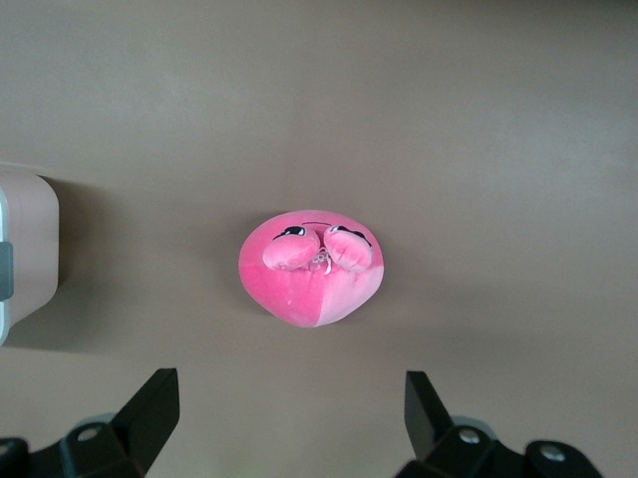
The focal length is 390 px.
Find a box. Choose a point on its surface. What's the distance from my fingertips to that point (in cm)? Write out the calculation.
Where the fingertips would meet: pixel (296, 380), depth ≈ 16.4 cm
Box: pixel (25, 250), depth ≈ 45.1 cm
Ahead = object depth - fingertip depth = 45.1 - 16.4 = 28.7 cm
Right of the fingertips ≈ -33.9 cm
Down from the fingertips ≈ -4.8 cm
Total distance = √(ahead² + right² + down²) = √(28.7² + (-33.9)² + (-4.8)²) = 44.7 cm
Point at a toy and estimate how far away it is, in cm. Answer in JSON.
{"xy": [311, 270], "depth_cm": 40.9}
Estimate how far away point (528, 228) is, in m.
0.566
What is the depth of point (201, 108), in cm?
52.4
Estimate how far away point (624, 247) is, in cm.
57.5
